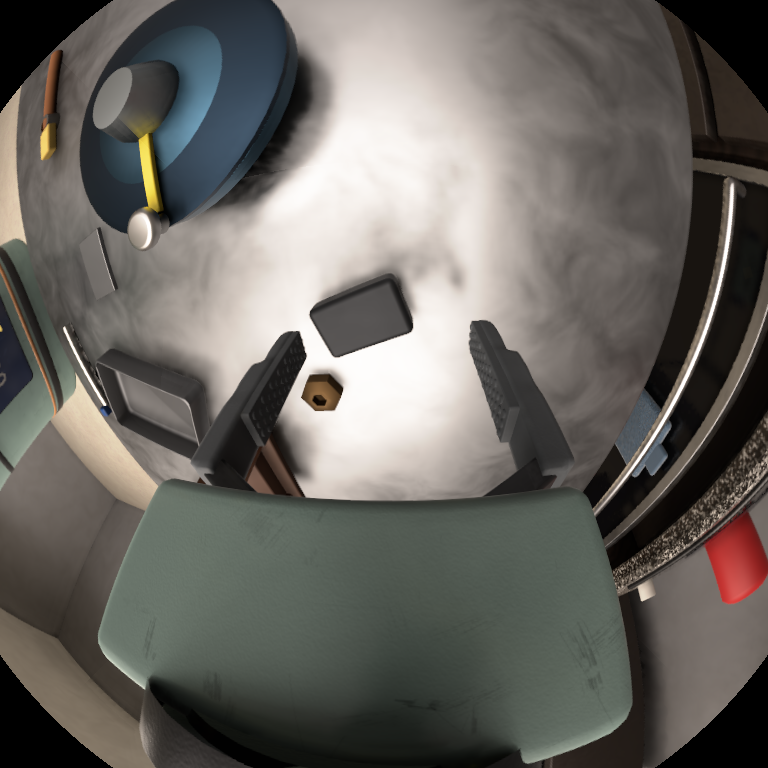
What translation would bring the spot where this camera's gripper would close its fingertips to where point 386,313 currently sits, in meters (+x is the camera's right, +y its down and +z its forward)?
(0.001, -0.018, 0.022)

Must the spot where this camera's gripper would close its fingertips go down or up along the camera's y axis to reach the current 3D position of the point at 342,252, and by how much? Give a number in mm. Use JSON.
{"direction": "up", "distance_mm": 55}

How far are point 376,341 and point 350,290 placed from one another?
34mm

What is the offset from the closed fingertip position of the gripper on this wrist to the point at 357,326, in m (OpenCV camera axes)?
(-0.016, -0.011, 0.028)

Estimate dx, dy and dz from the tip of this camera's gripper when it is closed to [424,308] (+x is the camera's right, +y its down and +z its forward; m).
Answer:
(0.025, -0.025, 0.037)

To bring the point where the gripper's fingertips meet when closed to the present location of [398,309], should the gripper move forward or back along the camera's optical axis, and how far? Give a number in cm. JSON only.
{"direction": "forward", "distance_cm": 2.0}

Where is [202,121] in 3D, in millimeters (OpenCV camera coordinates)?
(-82, -118, 68)

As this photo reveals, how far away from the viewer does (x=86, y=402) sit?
158.9 cm

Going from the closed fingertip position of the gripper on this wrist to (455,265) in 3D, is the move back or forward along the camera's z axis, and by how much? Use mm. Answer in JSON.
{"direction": "forward", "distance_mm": 19}

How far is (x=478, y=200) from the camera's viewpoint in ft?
0.42

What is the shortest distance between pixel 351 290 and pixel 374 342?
34mm

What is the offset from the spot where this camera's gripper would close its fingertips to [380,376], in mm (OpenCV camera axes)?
(-3, 16, 70)

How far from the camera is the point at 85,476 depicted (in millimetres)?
2599

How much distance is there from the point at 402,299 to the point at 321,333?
0.171 ft

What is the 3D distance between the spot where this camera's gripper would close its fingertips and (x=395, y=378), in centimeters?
7.3

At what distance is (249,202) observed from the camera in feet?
0.43

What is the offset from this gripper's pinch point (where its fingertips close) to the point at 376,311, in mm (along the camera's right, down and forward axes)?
(-4, -19, 21)

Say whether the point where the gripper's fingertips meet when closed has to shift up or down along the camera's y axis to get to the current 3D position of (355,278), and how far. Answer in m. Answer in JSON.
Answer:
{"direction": "up", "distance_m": 0.041}

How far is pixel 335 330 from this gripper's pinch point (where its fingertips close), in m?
0.04

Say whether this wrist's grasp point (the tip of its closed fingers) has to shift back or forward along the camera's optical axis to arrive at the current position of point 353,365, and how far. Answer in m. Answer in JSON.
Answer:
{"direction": "forward", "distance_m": 0.066}
